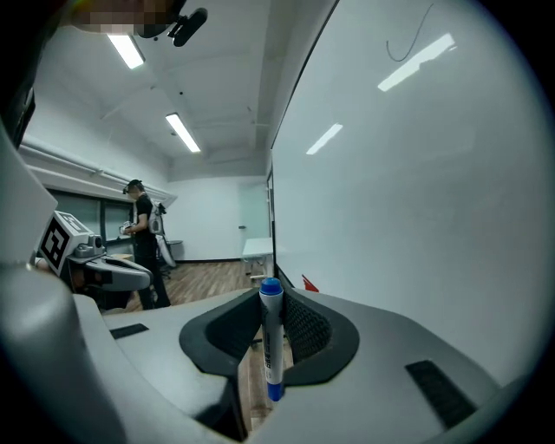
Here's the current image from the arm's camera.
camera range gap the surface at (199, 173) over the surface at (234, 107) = 1.22 m.
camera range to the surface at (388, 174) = 0.15 m.
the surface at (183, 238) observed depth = 3.18 m.
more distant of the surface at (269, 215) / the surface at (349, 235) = The surface at (269, 215).
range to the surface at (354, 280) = 0.22 m.
